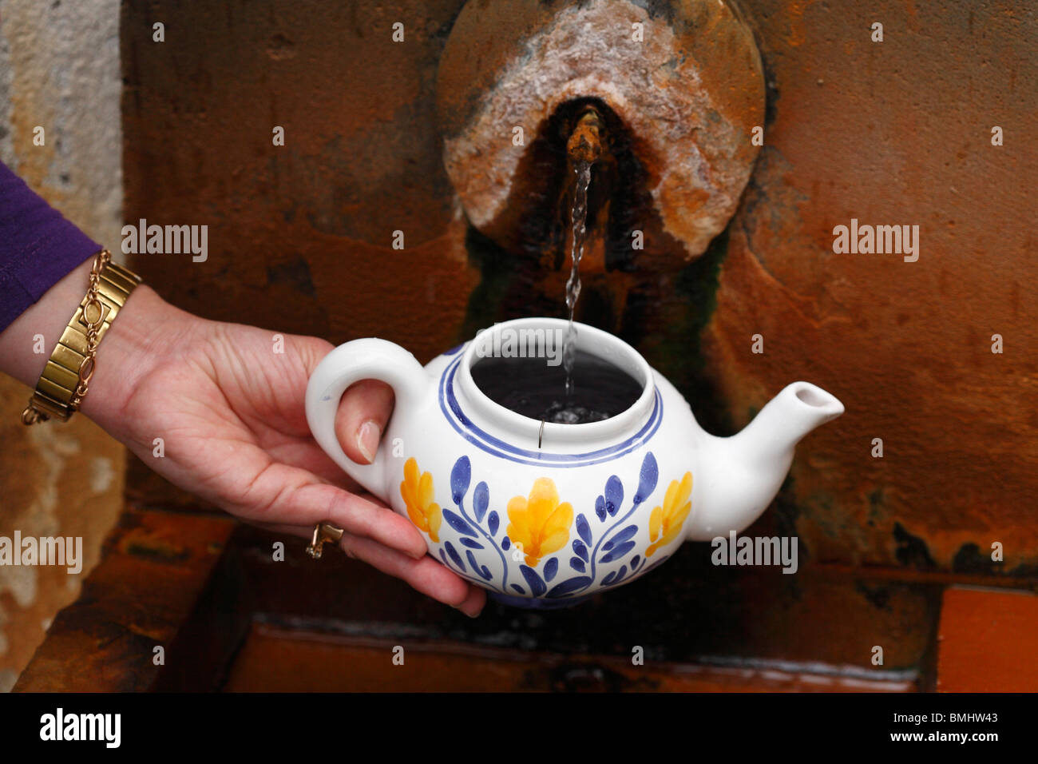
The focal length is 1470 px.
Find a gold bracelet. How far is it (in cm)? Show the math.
Pixel: (80, 343)
Edge pixels: (42, 420), (120, 266)
Size in the image = sqrt((120 - 42)^2 + (420 - 266)^2) = 173 px
Physical size ≈ 6.9 cm
Distance from the camera = focal length * physical size / size in the image = 1470 * 6.9 / 173 = 58.6 cm
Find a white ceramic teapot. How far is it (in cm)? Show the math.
Pixel: (556, 472)
Edge pixels: (318, 443), (775, 488)
Size in the image = sqrt((775 - 318)^2 + (488 - 443)^2) = 459 px
Physical size ≈ 16.6 cm
Distance from the camera = focal length * physical size / size in the image = 1470 * 16.6 / 459 = 53.2 cm
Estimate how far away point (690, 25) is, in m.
0.576
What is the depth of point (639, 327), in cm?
64.4
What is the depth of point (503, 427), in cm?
52.3
